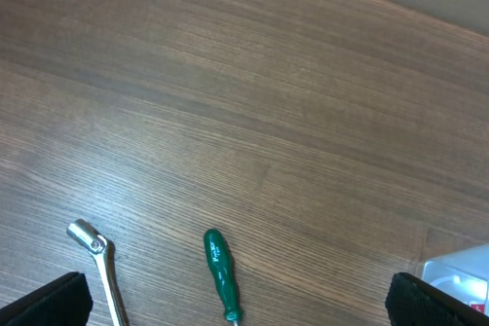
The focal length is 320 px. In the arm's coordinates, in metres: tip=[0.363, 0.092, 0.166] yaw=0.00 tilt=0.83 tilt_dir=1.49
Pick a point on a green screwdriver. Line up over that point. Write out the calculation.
Green screwdriver: at (217, 253)
Going straight down, the gripper lands at: (219, 294)
Offset right in the image ≈ -0.003 m
Offset up in the image ≈ 0.031 m
Image right, in the arm's axes = (cos(yaw), sin(yaw)) = (cos(0.00), sin(0.00)) = (1.000, 0.000)
Image up, in the arm's axes = (-sin(yaw), cos(yaw)) = (0.000, 1.000)
Move = offset right × image right + offset up × image up = -0.003 × (1.000, 0.000) + 0.031 × (0.000, 1.000) = (-0.003, 0.031) m
Target = tip + move = (0.363, 0.092) + (-0.003, 0.031) = (0.360, 0.123) m
Distance to move = √((-0.003)² + 0.031²) = 0.031 m
Lined up before the move (within 0.02 m)? 0.031 ≥ 0.02, so no
